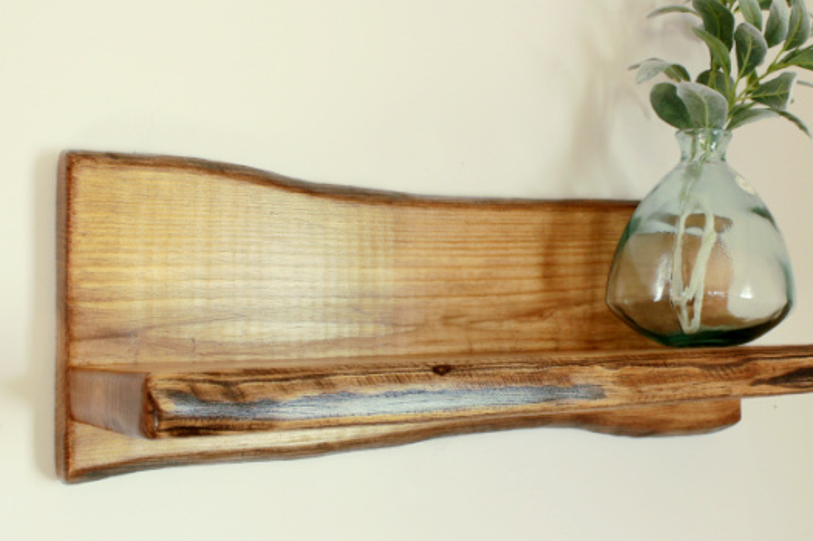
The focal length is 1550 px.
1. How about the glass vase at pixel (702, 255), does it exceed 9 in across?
No.
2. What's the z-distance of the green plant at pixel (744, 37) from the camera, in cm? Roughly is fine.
It's about 131 cm away.
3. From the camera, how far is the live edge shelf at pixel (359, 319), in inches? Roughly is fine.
I'd estimate 48 in.
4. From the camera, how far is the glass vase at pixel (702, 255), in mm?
Its depth is about 1259 mm.
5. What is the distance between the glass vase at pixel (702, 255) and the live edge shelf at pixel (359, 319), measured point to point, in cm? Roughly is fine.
Best guess: 28 cm.
